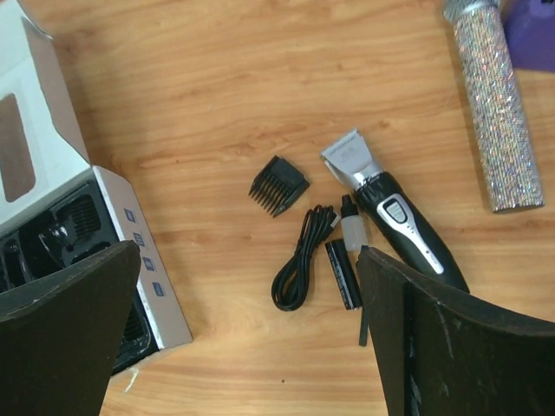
Which way the black clipper moves to reach the stubby comb guard, left or right in the image: left.
Shifting the short black tube at (342, 273) onto where the glittery silver cylinder at (499, 113) is means going, along the camera's axes, 12.7cm right, 14.1cm up and 3.3cm back.
Toward the stubby comb guard, the glittery silver cylinder must move in the image in this vertical direction: down.
The black clipper is the target; the vertical direction the glittery silver cylinder needs to travel in the image is down.
